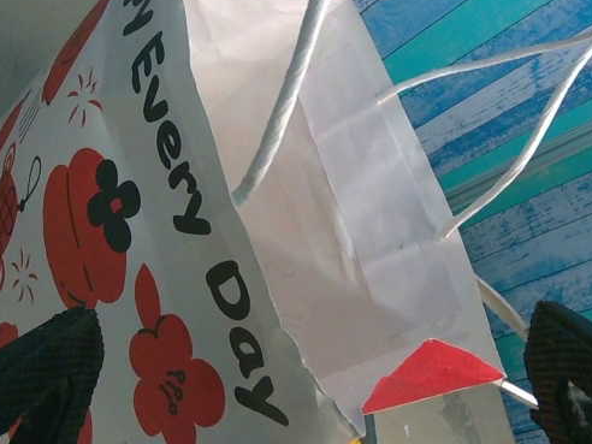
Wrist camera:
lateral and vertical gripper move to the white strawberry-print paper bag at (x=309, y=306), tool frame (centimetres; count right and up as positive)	[-0.2, -11.7]
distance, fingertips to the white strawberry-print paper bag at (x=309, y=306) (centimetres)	17.4
